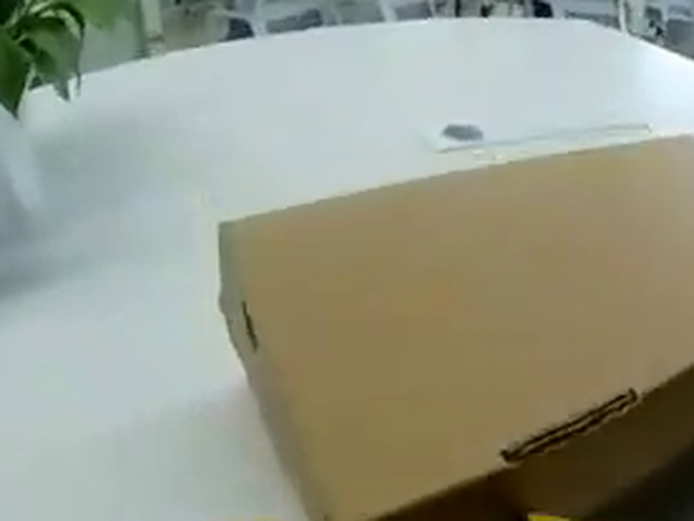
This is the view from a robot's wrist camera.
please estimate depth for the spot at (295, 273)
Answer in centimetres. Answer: around 18.2 centimetres
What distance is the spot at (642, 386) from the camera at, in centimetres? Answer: around 11.9 centimetres
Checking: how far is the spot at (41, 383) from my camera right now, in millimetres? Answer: around 273 millimetres
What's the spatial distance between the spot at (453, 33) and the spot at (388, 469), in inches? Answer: around 36.8 inches
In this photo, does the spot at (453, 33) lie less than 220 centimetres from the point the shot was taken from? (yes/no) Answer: yes
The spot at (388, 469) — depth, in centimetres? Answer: around 11.0 centimetres
